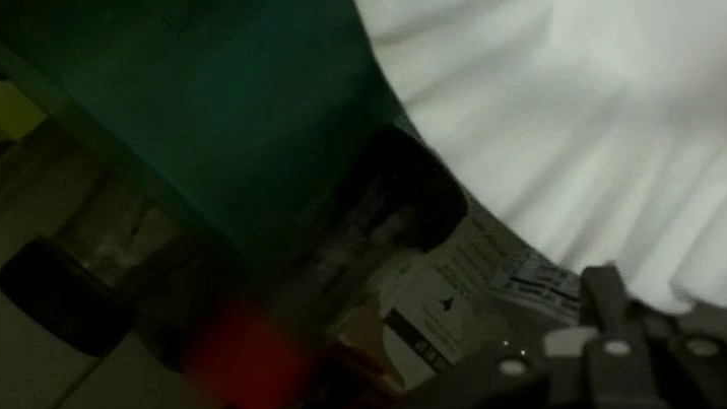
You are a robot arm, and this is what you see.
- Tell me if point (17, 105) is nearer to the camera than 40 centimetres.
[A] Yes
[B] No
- A
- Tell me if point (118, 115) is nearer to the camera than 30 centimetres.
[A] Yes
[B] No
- A
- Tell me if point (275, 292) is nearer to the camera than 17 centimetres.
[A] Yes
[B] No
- B
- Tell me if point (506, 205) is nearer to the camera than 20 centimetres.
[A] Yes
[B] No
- A
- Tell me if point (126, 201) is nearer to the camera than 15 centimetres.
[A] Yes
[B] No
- B
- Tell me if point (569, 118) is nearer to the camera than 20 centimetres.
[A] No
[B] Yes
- B
